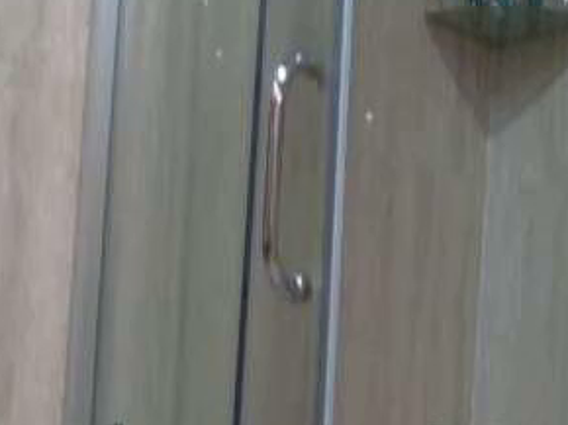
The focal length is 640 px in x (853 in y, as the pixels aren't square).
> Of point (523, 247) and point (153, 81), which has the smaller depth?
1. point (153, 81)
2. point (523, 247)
1.
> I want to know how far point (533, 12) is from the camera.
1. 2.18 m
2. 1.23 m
2.
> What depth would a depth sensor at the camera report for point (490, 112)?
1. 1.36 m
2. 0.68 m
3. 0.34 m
1.
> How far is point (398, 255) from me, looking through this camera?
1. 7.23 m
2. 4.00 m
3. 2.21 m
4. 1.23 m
4.
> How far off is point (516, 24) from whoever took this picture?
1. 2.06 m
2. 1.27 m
2.
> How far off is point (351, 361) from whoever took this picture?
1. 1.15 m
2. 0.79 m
1.
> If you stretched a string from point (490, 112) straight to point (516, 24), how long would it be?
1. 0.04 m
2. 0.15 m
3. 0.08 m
2.
